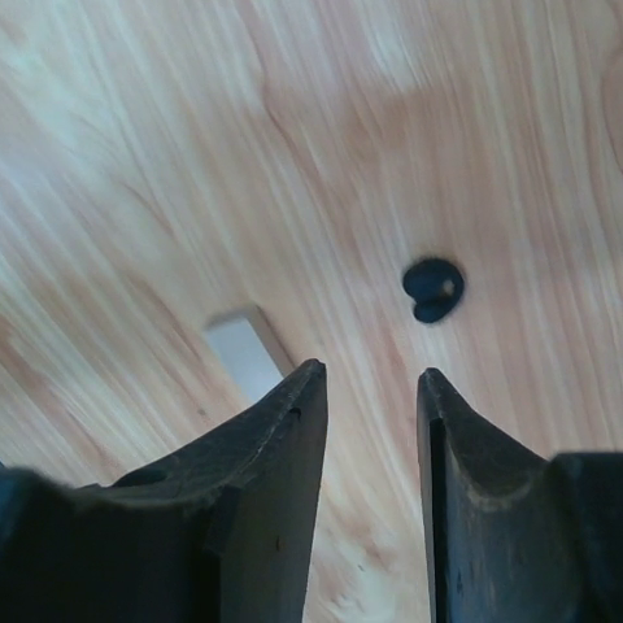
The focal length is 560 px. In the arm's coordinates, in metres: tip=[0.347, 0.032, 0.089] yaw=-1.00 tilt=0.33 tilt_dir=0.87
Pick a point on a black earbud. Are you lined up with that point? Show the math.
Black earbud: pixel (432, 282)
Where the gripper would land: (397, 251)
Error right in the image ≈ 0.014 m
Error up in the image ≈ -0.008 m
Image right, in the arm's axes = (cos(yaw), sin(yaw)) = (cos(-1.00), sin(-1.00)) = (0.540, -0.841)
Image up, in the arm's axes = (-sin(yaw), cos(yaw)) = (0.841, 0.540)
Move = error right * image right + error up * image up = 0.014 * (0.540, -0.841) + (-0.008) * (0.841, 0.540) = (0.001, -0.016) m
New position = tip + move = (0.347, 0.032) + (0.001, -0.016) = (0.348, 0.016) m
Length of the move = sqrt(0.001^2 + (-0.016)^2) = 0.016 m
Lined up (within 0.02 m)? 0.016 < 0.02, so yes
